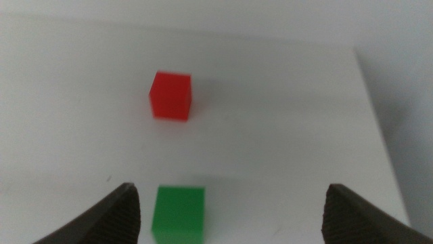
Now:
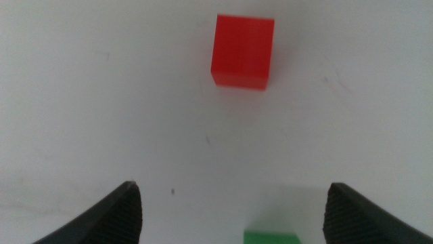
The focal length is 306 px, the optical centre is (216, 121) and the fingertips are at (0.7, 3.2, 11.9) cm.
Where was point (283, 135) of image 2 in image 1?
[198, 145]
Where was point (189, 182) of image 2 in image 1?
[125, 172]
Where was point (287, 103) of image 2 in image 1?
[201, 129]
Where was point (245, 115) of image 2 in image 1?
[171, 134]
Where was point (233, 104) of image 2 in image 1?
[163, 127]
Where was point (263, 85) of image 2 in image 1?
[185, 117]
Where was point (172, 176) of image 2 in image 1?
[113, 168]
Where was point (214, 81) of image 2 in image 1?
[152, 108]
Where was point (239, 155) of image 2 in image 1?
[165, 156]
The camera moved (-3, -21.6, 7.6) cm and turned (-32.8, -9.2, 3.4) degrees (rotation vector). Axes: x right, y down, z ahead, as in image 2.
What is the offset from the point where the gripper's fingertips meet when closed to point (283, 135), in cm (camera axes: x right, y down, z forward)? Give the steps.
Same point in image 1: (198, 145)
Lens distortion: small
Without the rotation = (198, 145) rotated by (32.8, 9.2, -3.4) degrees = (245, -45)
Shift in y = -45 − 135 = -180 px
Pixels from centre = -45 − 121 = -166 px
Depth = (focal length × move down − pixels from centre × move ahead) ÷ shift = (306 × (-21.6) − (-166) × 7.6) ÷ (-180) = (-6609.6 − (-1261.6)) ÷ (-180) = -5348 ÷ (-180) = 29.7 cm
Right of the camera = (x − centre x) × depth ÷ focal length = (283 − 216) × 29.7 ÷ 306 = 6.5 cm
Down from the camera = (y − centre y) × depth ÷ focal length = (135 − 121) × 29.7 ÷ 306 = 1.4 cm
From the fingertips = (right, down, depth) − fingertips = (6.5, 1.4, 29.7) − (0.7, 3.2, 11.9) = (5.8, -1.8, 17.8) cm
Between the fingers? no
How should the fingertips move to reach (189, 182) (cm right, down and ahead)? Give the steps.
Same point in image 1: (125, 172)
Lens distortion: small
Without the rotation = (125, 172) rotated by (32.8, 9.2, -3.4) degrees = (171, -6)
Shift in y = -6 − 182 = -188 px
Pixels from centre = -6 − 121 = -127 px
Depth = (focal length × move down − pixels from centre × move ahead) ÷ shift = (306 × (-21.6) − (-127) × 7.6) ÷ (-188) = (-6609.6 − (-965.2)) ÷ (-188) = -5644.4 ÷ (-188) = 30.0 cm
Right of the camera = (x − centre x) × depth ÷ focal length = (189 − 216) × 30.0 ÷ 306 = -2.6 cm
Down from the camera = (y − centre y) × depth ÷ focal length = (182 − 121) × 30.0 ÷ 306 = 6.0 cm
From the fingertips = (right, down, depth) − fingertips = (-2.6, 6.0, 30.0) − (0.7, 3.2, 11.9) = (-3.3, 2.8, 18.1) cm
Between the fingers? no
